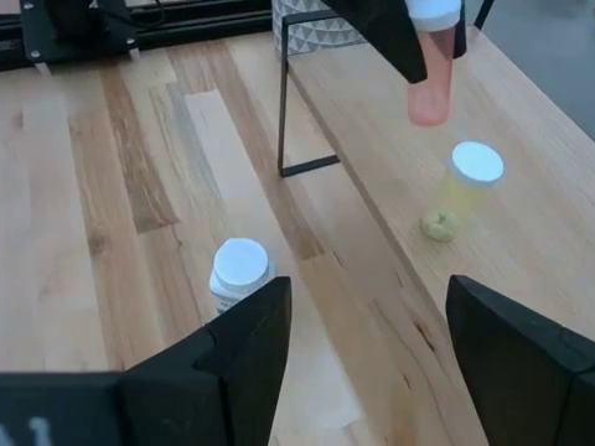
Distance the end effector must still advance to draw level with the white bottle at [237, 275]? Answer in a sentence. Along the gripper's pointing direction, the white bottle at [237, 275] lies ahead of the fingertips by 0.164 m.
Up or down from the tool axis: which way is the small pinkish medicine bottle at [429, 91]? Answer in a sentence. In the tool frame, the vertical direction toward the small pinkish medicine bottle at [429, 91] is up.
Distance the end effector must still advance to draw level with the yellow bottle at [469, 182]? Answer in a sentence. Along the gripper's pointing direction, the yellow bottle at [469, 182] lies ahead of the fingertips by 0.104 m.
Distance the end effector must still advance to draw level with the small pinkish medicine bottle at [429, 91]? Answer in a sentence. Along the gripper's pointing direction, the small pinkish medicine bottle at [429, 91] lies ahead of the fingertips by 0.122 m.
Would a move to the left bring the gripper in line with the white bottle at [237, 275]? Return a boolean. true
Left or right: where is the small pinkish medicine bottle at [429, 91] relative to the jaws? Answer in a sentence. With the gripper as reference, the small pinkish medicine bottle at [429, 91] sits to the right.
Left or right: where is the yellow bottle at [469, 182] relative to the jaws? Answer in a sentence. The side of the gripper that the yellow bottle at [469, 182] is on is the right.
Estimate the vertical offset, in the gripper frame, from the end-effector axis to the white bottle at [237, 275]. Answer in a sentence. The gripper's vertical error to the white bottle at [237, 275], expressed in its own frame, is 0.078 m down.
